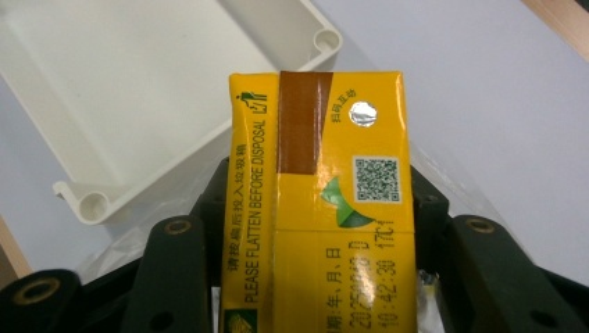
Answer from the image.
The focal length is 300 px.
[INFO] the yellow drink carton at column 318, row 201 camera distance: 2.8 inches.
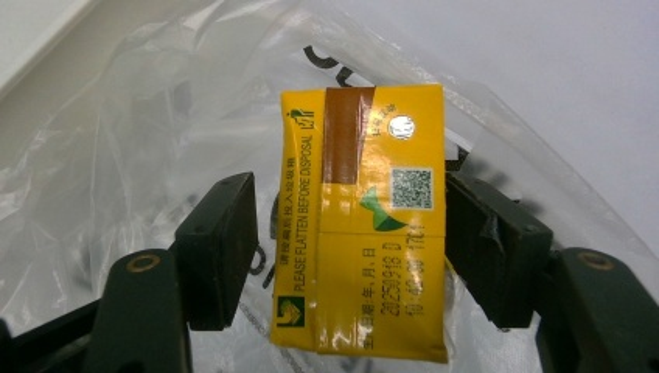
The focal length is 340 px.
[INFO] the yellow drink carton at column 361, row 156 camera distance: 3.2 inches.
